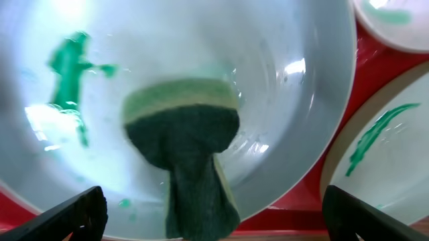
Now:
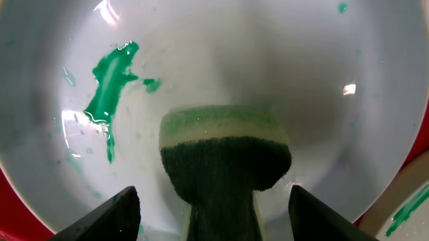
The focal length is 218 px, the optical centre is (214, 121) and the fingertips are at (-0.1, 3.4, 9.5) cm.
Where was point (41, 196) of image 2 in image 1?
[25, 187]
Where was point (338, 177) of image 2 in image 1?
[295, 131]
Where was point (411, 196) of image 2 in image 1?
[359, 136]
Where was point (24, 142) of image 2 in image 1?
out of view
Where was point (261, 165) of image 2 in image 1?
[213, 128]
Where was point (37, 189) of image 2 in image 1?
[20, 181]
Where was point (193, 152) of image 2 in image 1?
[152, 123]
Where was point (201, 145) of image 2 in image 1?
[158, 116]
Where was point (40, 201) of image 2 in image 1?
[26, 192]
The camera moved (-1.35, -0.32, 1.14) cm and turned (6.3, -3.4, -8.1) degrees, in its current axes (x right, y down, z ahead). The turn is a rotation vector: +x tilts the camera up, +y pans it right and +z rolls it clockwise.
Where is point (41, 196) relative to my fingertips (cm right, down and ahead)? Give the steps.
Same point in image 1: (25, 187)
Lens distortion: small, but the parallax is too slight for a reliable depth
Depth by eye ≈ 10.7 cm
Right of the camera = (x - centre x) * depth / focal length = (41 - 214) * 10.7 / 218 = -8.5 cm
Down from the camera = (y - centre y) * depth / focal length = (196 - 121) * 10.7 / 218 = 3.7 cm
Offset = (right, down, depth) - fingertips = (-8.5, 3.7, 10.7) - (-0.1, 3.4, 9.5) = (-8.4, 0.3, 1.2) cm
Between the fingers? no
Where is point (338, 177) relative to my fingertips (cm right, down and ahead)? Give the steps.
Same point in image 1: (295, 131)
Lens distortion: small
Without the rotation = (295, 131) rotated by (-6.3, 3.4, 8.1) degrees = (307, 168)
Disparity in x = 307 - 338 = -31 px
Pixels from centre = 307 - 214 = 93 px
Depth = (focal length * move right - pixels from centre * move ahead) / disparity = (218 * (-1.35) - 93 * 1.14) / (-31) = (-294.3 - 106.02) / (-31) = -400.32 / (-31) = 12.9 cm
Right of the camera = (x - centre x) * depth / focal length = (338 - 214) * 12.9 / 218 = 7.3 cm
Down from the camera = (y - centre y) * depth / focal length = (177 - 121) * 12.9 / 218 = 3.3 cm
Offset = (right, down, depth) - fingertips = (7.3, 3.3, 12.9) - (-0.1, 3.4, 9.5) = (7.4, -0.1, 3.4) cm
Between the fingers? no
